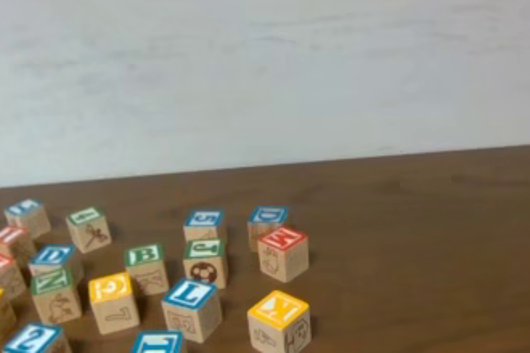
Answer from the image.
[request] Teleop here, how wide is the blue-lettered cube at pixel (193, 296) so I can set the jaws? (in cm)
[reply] Around 4 cm, I'd say.
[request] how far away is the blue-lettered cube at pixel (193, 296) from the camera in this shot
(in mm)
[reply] That's 360 mm.
